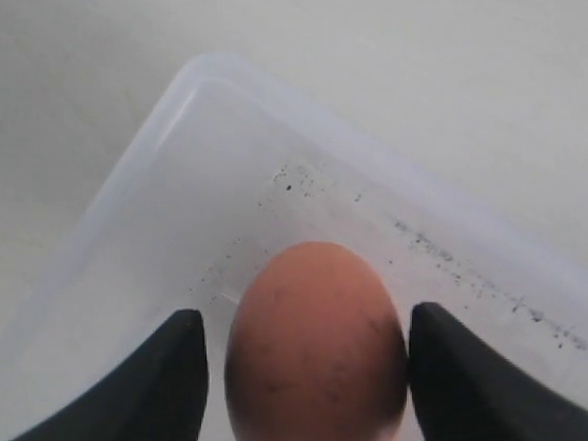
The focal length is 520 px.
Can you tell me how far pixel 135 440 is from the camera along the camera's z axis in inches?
2.98

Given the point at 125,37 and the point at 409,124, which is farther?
the point at 125,37

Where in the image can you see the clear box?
[208, 73]

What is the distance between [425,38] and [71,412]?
0.462 ft

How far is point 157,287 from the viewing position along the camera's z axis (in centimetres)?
17.2

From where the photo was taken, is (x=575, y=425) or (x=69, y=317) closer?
(x=575, y=425)

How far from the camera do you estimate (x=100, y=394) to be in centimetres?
8.3

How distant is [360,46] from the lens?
6.58 inches

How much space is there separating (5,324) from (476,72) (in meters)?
0.179

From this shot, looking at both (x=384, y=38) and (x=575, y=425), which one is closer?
(x=575, y=425)

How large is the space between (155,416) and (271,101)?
11.2 centimetres

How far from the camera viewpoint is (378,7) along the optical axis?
167 millimetres

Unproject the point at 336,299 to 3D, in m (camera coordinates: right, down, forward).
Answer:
(0.009, 0.017, 0.113)

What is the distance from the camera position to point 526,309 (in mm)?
142

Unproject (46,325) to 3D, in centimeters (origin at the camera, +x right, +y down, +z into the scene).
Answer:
(-8.4, 3.6, 18.1)

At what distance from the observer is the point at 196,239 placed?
0.561ft

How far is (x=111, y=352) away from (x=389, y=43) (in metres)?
0.135

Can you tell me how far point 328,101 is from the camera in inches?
6.56
